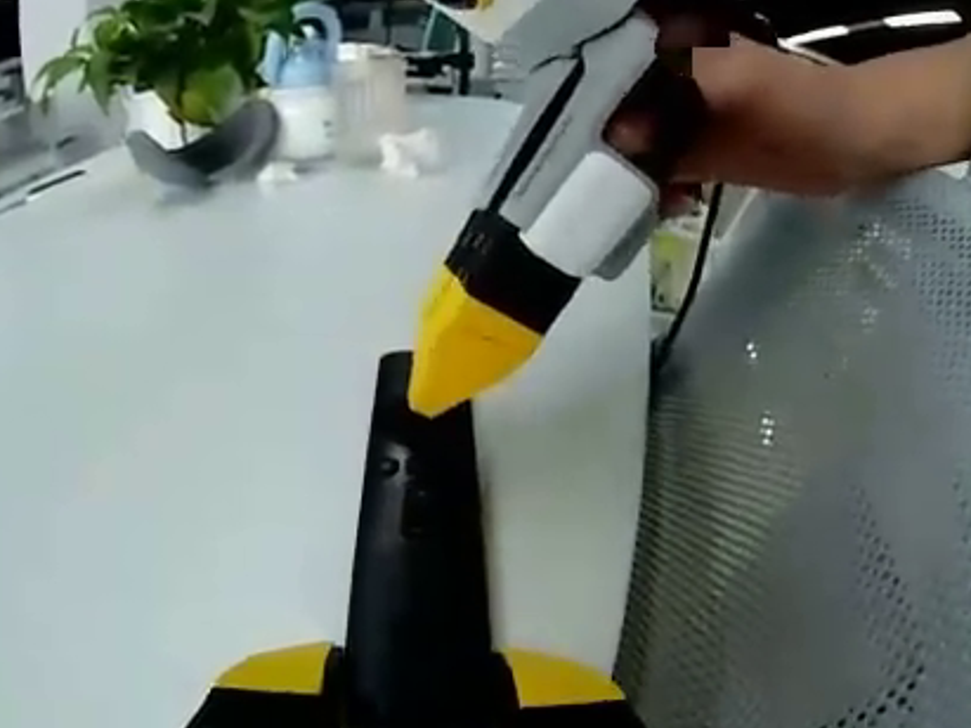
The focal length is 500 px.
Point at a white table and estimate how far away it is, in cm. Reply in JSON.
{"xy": [69, 407], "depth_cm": 20.1}
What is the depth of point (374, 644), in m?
0.11
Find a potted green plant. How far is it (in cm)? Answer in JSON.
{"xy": [199, 41], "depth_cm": 40.9}
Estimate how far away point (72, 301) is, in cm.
28.7
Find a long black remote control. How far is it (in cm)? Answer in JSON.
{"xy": [412, 525], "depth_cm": 14.2}
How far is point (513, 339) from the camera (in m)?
0.13
